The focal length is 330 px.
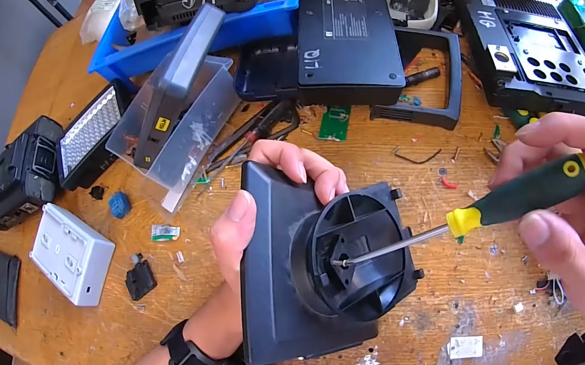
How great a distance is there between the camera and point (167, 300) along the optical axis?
1.103 ft

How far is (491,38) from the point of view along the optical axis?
27.4cm

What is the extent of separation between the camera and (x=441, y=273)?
0.889 ft

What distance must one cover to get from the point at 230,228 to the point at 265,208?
0.101 feet

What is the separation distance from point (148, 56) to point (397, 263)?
1.269 ft

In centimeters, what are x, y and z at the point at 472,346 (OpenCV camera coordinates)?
(15.9, 14.8, 24.1)

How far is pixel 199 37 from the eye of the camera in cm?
25.4

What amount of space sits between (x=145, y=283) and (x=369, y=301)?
26.0 cm

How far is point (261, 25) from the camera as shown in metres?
0.338

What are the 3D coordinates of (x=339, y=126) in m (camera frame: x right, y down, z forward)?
(0.048, -0.059, 0.341)

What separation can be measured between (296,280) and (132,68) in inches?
14.59

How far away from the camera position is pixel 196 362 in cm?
23.9

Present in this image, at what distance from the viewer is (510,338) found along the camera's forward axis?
23.2 cm

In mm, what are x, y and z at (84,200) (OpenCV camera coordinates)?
(-309, 21, 420)

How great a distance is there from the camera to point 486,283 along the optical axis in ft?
0.841

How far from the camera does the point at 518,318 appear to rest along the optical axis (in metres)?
0.236
